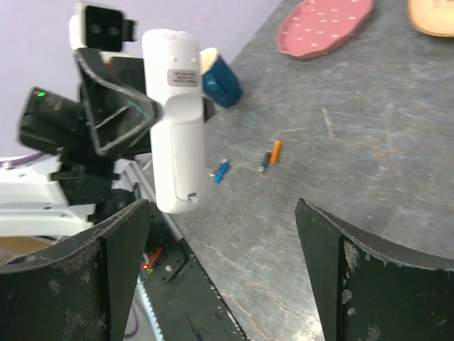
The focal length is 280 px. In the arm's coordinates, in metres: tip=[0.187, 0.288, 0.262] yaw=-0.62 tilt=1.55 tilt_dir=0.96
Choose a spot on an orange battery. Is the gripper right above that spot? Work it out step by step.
Orange battery: pixel (278, 145)
Where the gripper would land: (352, 297)
Gap right in the picture ≈ -0.049 m
Gap up in the picture ≈ 0.250 m
Picture right, in the arm's axes = (cos(yaw), sin(yaw)) = (cos(-0.62), sin(-0.62)) = (0.814, -0.581)
Picture up, in the arm's axes = (-sin(yaw), cos(yaw)) = (0.581, 0.814)
Move = gap right × picture right + gap up × picture up = -0.049 × (0.814, -0.581) + 0.250 × (0.581, 0.814) = (0.105, 0.232) m
Goal = tip + move = (0.187, 0.288) + (0.105, 0.232) = (0.292, 0.520) m
Distance to move = √(0.105² + 0.232²) = 0.255 m
Lined up (within 0.02 m)? 0.255 ≥ 0.02, so no
